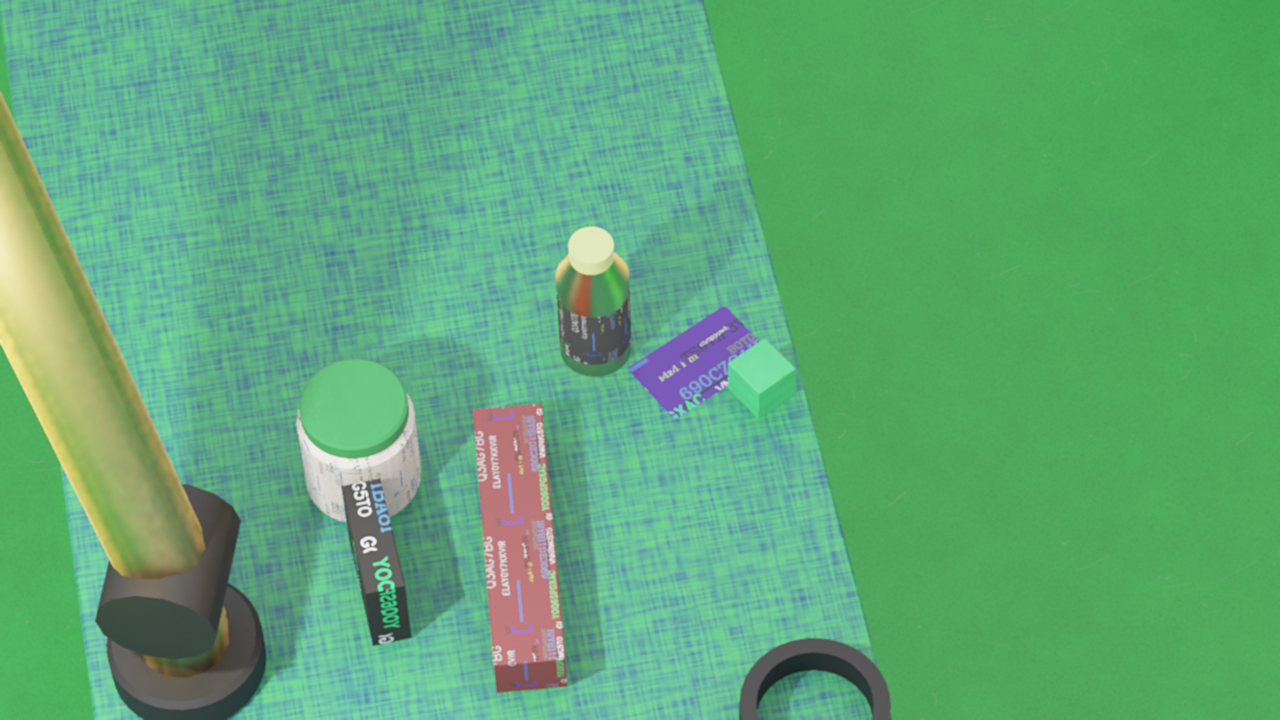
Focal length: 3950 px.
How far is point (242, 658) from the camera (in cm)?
256.6
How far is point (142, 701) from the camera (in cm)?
255.4
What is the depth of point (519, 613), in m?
2.578
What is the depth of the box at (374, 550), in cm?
260.9
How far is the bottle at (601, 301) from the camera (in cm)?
268.8
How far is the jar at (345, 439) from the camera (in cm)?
260.0
